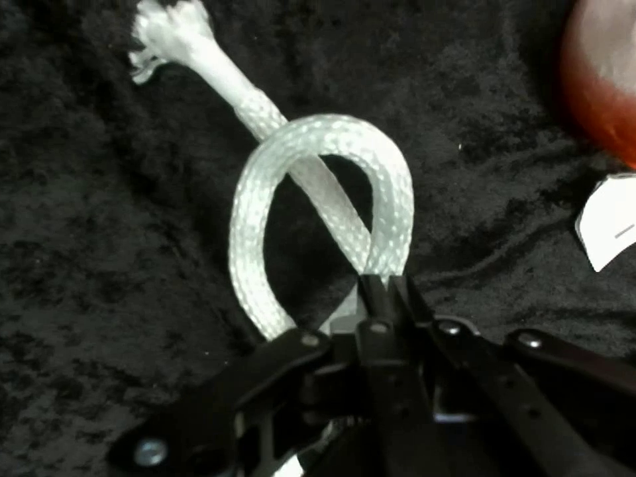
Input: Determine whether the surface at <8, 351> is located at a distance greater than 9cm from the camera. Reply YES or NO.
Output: YES
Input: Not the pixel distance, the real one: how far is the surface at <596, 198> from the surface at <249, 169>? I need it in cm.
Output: 16.2
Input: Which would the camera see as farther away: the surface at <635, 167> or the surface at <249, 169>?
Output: surface at <635, 167>
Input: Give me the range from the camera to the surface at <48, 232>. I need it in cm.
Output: 17.5
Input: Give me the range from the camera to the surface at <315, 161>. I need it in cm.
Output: 17.3
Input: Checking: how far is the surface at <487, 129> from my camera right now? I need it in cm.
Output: 20.7
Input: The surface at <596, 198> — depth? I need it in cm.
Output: 22.5
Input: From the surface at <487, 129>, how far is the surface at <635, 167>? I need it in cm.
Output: 5.6
